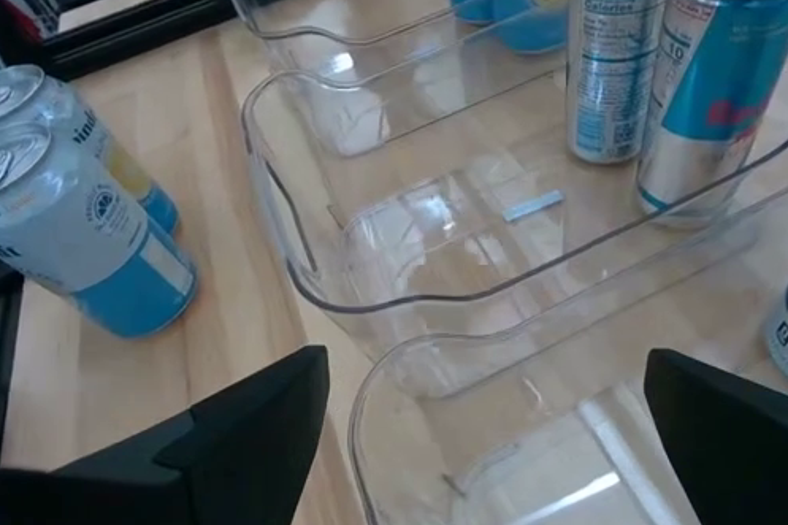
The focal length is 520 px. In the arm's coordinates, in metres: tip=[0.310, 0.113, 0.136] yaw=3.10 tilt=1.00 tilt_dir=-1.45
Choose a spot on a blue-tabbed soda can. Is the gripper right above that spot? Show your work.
Blue-tabbed soda can: pixel (35, 200)
Going straight down, the gripper lands at: (547, 501)
Error right in the image ≈ -0.212 m
Error up in the image ≈ 0.116 m
Image right, in the arm's axes = (cos(yaw), sin(yaw)) = (cos(3.10), sin(3.10)) = (-0.999, 0.042)
Image up, in the arm's axes = (-sin(yaw), cos(yaw)) = (-0.042, -0.999)
Move = error right * image right + error up * image up = -0.212 * (-0.999, 0.042) + 0.116 * (-0.042, -0.999) = (0.207, -0.125) m
Target = tip + move = (0.310, 0.113) + (0.207, -0.125) = (0.517, -0.012) m
Distance to move = sqrt(0.207^2 + (-0.125)^2) = 0.242 m
Lined up (within 0.02 m)? 0.242 >= 0.02, so no
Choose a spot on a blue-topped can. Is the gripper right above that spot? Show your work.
Blue-topped can: pixel (531, 11)
Going straight down, the gripper lands at: (547, 501)
Error right in the image ≈ 0.031 m, ignoring height (the point only appears left of the landing spot because of the viewpoint)
Error up in the image ≈ 0.349 m
Image right, in the arm's axes = (cos(yaw), sin(yaw)) = (cos(3.10), sin(3.10)) = (-0.999, 0.042)
Image up, in the arm's axes = (-sin(yaw), cos(yaw)) = (-0.042, -0.999)
Move = error right * image right + error up * image up = 0.031 * (-0.999, 0.042) + 0.349 * (-0.042, -0.999) = (-0.046, -0.347) m
Target = tip + move = (0.310, 0.113) + (-0.046, -0.347) = (0.264, -0.234) m
Distance to move = sqrt((-0.046)^2 + (-0.347)^2) = 0.350 m
Lined up (within 0.02 m)? 0.350 >= 0.02, so no
